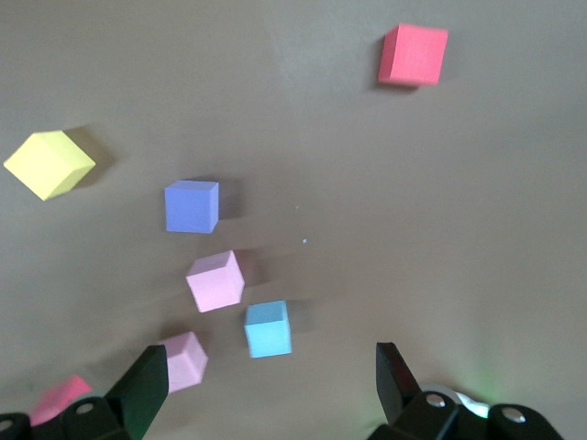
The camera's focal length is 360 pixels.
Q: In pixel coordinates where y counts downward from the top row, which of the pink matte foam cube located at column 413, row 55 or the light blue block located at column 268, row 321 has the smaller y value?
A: the pink matte foam cube
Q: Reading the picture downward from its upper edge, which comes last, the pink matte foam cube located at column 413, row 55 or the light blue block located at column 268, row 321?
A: the light blue block
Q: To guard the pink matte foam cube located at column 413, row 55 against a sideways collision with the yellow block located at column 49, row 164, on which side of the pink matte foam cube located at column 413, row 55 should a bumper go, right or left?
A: left
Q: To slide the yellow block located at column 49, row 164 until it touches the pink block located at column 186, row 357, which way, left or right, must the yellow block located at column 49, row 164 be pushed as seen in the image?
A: right
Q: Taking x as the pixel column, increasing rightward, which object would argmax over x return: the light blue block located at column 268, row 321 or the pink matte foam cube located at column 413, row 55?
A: the pink matte foam cube
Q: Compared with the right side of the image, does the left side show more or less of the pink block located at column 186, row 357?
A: more
